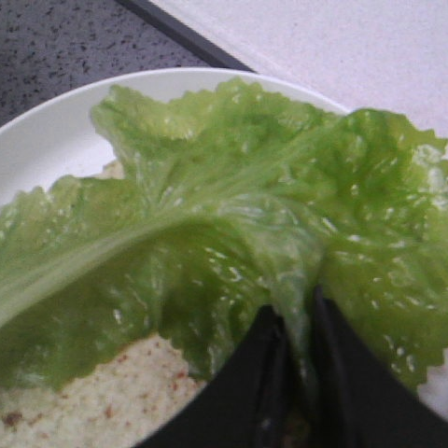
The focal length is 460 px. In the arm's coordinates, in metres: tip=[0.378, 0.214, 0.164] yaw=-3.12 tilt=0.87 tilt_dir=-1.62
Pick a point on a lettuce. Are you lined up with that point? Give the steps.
Lettuce: at (257, 196)
Spot straight below the gripper: (302, 339)
Error right in the image ≈ -0.012 m
Error up in the image ≈ 0.038 m
Image right, in the arm's axes = (cos(yaw), sin(yaw)) = (cos(-3.12), sin(-3.12)) = (-1.000, -0.022)
Image up, in the arm's axes = (-sin(yaw), cos(yaw)) = (0.022, -1.000)
Move = error right × image right + error up × image up = -0.012 × (-1.000, -0.022) + 0.038 × (0.022, -1.000) = (0.013, -0.038) m
Target = tip + move = (0.378, 0.214) + (0.013, -0.038) = (0.391, 0.176) m
Length of the move = √(0.013² + (-0.038)²) = 0.040 m
Lined up (within 0.02 m)? 0.040 ≥ 0.02, so no
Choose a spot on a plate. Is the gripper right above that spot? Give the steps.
Plate: at (51, 142)
Spot straight below the gripper: (302, 339)
Error right in the image ≈ -0.089 m
Error up in the image ≈ 0.079 m
Image right, in the arm's axes = (cos(yaw), sin(yaw)) = (cos(-3.12), sin(-3.12)) = (-1.000, -0.022)
Image up, in the arm's axes = (-sin(yaw), cos(yaw)) = (0.022, -1.000)
Move = error right × image right + error up × image up = -0.089 × (-1.000, -0.022) + 0.079 × (0.022, -1.000) = (0.091, -0.077) m
Target = tip + move = (0.378, 0.214) + (0.091, -0.077) = (0.469, 0.137) m
Length of the move = √(0.091² + (-0.077)²) = 0.119 m
Lined up (within 0.02 m)? 0.119 ≥ 0.02, so no
